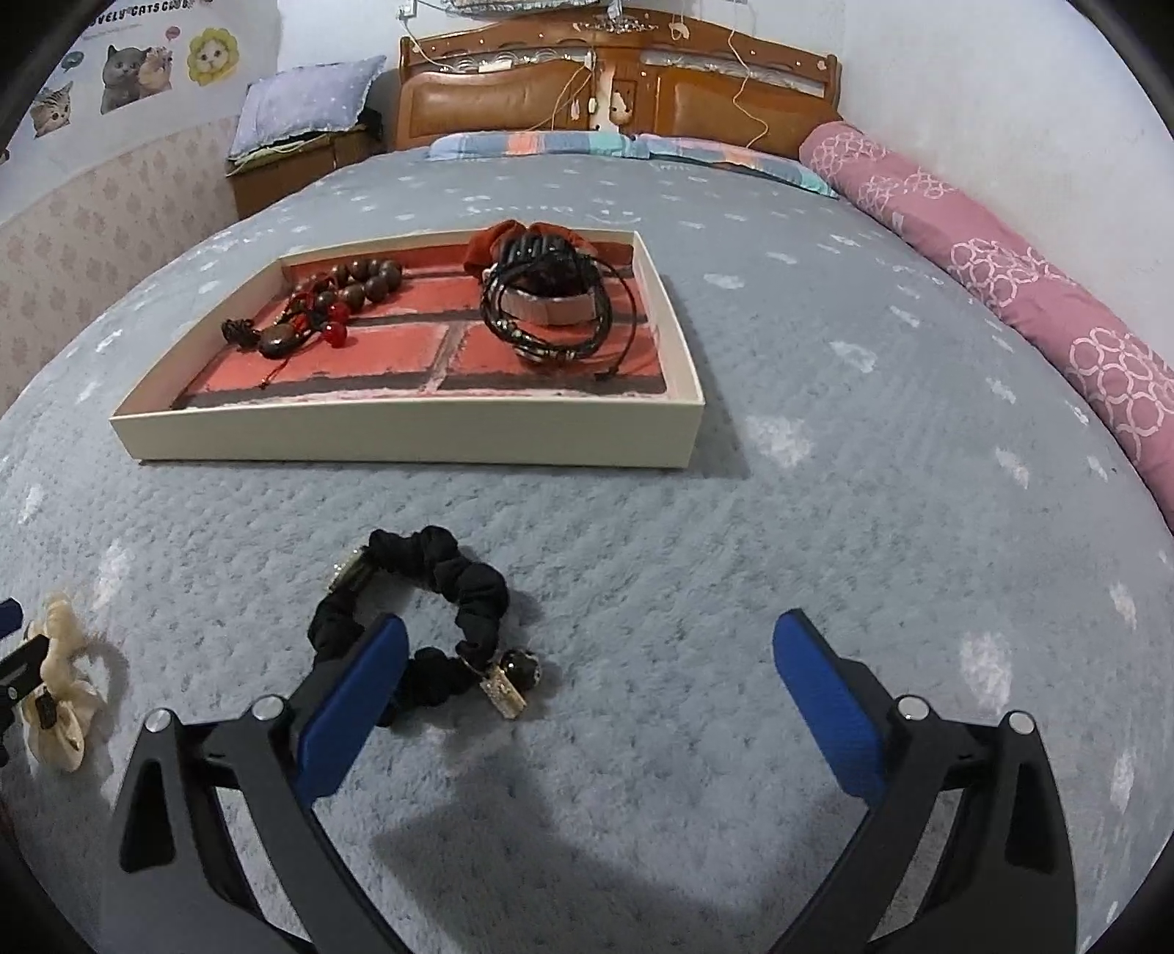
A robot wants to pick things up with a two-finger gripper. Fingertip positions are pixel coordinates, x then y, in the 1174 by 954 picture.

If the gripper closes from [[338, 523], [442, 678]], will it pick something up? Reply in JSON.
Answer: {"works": false, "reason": "finger_hits_object"}

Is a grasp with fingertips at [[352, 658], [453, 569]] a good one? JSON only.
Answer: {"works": false, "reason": "too_narrow"}

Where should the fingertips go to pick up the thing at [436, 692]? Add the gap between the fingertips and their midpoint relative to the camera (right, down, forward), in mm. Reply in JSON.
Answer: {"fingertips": [[314, 694], [489, 535]], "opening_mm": 82, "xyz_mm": [-59, 42, 131]}

